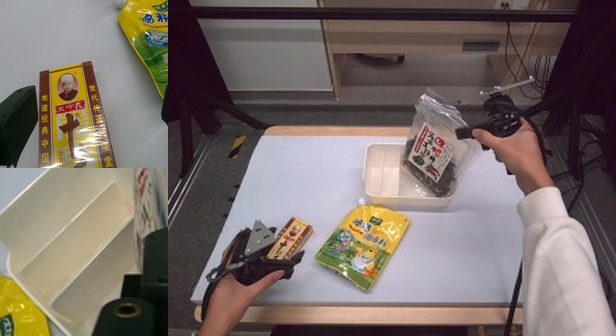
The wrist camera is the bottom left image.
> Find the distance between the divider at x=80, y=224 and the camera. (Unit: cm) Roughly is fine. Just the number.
33
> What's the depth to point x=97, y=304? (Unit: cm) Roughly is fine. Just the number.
33
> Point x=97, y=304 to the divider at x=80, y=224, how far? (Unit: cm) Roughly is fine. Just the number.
8
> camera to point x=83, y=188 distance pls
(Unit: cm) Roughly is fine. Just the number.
36
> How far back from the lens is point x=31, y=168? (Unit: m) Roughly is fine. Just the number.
0.47
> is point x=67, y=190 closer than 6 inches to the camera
No.
